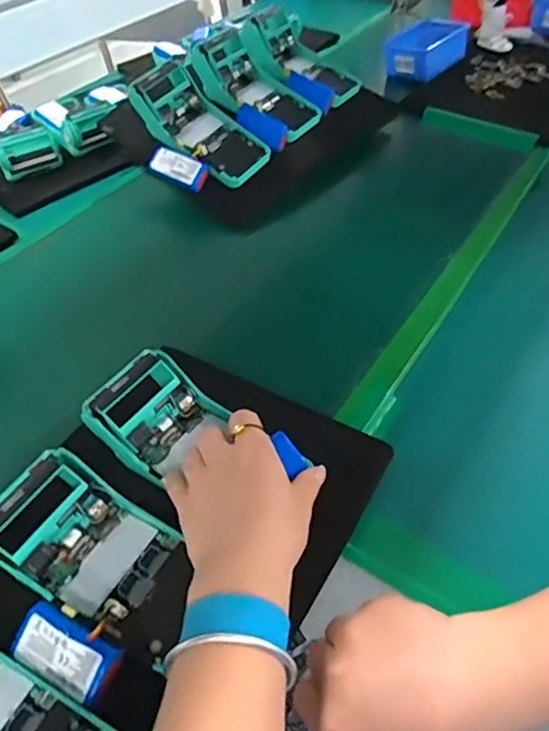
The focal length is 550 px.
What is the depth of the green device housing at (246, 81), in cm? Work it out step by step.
Endpoints: (199, 39), (298, 140)
Physical size ≈ 18.7 cm
Size in pixels = √((298 - 199)² + (140 - 39)²) = 141 px
Depth = focal length · physical size / size in pixels = 550 · 18.7 / 141 = 72.9 cm
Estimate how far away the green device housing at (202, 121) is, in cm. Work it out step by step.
Endpoints: (146, 73), (249, 180)
Physical size ≈ 18.9 cm
Size in pixels = √((249 - 146)² + (180 - 73)²) = 149 px
Depth = focal length · physical size / size in pixels = 550 · 18.9 / 149 = 69.8 cm
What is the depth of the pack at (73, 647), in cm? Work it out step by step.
Endpoints: (22, 623), (107, 679)
Physical size ≈ 6.4 cm
Size in pixels = √((107 - 22)² + (679 - 623)²) = 102 px
Depth = focal length · physical size / size in pixels = 550 · 6.4 / 102 = 34.5 cm
